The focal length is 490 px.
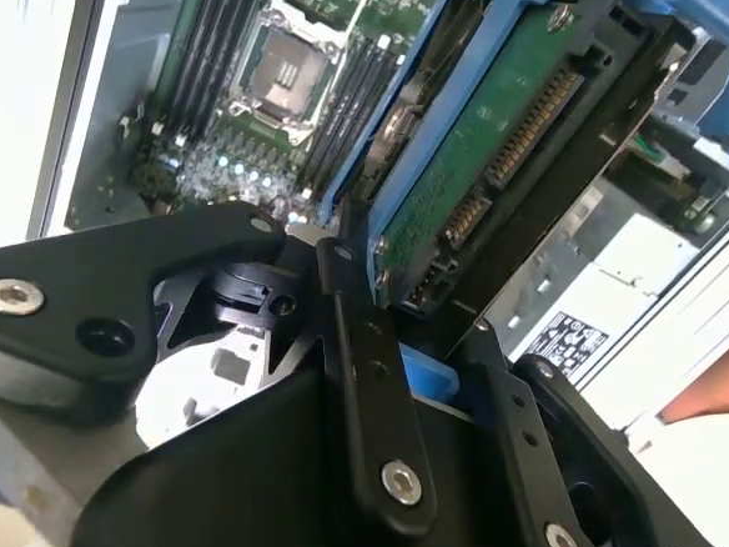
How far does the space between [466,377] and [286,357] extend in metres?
0.038

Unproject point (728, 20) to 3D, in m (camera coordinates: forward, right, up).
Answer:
(0.076, 0.058, 0.040)

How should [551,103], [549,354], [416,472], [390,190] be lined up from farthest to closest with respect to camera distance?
[549,354], [390,190], [551,103], [416,472]

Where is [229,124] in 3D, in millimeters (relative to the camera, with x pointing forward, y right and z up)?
(430, -118, 130)

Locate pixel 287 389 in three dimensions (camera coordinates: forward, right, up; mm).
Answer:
(79, -12, -18)

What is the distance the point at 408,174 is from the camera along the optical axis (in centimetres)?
12.2

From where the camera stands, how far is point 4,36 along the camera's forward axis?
41.4 cm

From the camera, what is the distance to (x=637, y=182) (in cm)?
39.6

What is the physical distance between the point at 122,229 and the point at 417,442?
0.059 metres

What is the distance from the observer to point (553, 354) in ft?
1.244

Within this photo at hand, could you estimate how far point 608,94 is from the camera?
8.7 cm

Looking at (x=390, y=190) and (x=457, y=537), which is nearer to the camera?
(x=457, y=537)

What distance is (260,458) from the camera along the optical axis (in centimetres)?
6.6

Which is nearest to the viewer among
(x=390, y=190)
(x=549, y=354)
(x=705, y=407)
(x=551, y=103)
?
(x=551, y=103)

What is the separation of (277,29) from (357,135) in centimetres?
10.6

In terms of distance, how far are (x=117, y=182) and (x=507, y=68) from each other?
15.32 inches

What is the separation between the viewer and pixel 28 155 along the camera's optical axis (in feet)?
0.967

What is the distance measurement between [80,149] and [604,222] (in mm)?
346

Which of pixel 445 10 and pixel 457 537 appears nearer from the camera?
pixel 457 537

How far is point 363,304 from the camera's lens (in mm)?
96

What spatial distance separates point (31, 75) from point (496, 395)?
500 millimetres

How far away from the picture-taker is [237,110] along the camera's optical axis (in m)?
0.424

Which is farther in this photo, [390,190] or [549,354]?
[549,354]
